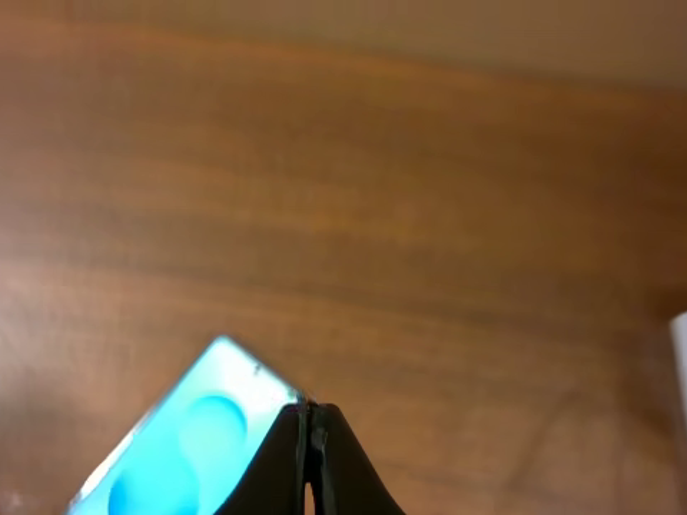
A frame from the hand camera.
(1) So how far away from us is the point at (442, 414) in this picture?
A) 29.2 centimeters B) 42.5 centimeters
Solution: A
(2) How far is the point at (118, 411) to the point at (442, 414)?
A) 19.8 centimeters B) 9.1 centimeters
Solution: A
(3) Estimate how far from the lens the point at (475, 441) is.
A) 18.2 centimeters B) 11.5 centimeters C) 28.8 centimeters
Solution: C
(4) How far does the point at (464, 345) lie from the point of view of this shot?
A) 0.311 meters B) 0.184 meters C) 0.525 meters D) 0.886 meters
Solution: A
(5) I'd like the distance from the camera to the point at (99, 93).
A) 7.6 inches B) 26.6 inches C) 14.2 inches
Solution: C
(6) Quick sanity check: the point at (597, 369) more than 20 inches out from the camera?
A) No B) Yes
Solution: A
